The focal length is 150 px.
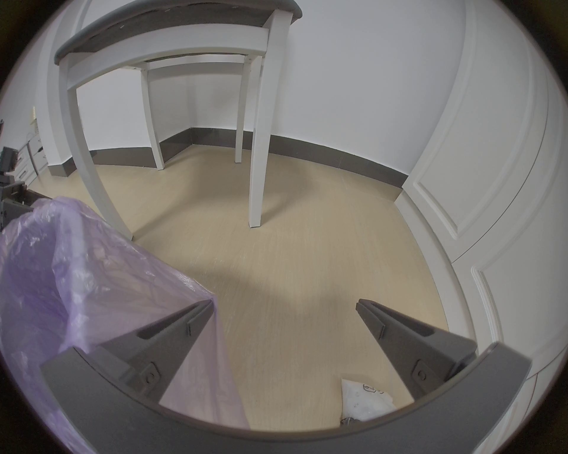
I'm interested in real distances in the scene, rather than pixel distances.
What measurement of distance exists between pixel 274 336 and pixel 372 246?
36.0cm

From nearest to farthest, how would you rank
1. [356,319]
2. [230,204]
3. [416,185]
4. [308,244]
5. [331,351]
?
[331,351] < [356,319] < [308,244] < [230,204] < [416,185]

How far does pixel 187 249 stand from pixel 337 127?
75.1 centimetres

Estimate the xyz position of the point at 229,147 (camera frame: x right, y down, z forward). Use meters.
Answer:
(-0.283, -0.412, 0.708)

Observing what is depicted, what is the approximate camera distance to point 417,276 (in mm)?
362

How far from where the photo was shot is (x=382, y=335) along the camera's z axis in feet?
0.207

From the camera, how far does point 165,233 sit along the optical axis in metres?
0.318

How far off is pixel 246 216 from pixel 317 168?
1.542 ft

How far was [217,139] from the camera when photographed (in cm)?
67.9

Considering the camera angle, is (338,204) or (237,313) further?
(338,204)

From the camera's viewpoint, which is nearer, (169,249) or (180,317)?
(180,317)

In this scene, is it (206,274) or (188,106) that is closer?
(206,274)

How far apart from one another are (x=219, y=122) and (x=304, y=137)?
42.0 centimetres

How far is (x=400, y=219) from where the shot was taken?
0.550m

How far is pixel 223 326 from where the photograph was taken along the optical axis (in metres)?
0.223

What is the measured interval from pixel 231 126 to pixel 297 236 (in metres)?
0.635

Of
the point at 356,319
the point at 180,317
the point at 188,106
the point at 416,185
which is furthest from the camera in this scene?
the point at 188,106

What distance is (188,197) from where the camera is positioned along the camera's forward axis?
417 millimetres

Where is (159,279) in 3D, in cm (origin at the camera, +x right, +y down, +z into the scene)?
(-23.0, 9.5, 22.7)

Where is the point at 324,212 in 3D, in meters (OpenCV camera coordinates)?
(0.130, -0.048, 0.477)

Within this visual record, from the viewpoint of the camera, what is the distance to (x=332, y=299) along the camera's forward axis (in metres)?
0.290

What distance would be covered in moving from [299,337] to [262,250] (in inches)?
7.61

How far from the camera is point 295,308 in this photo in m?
0.268
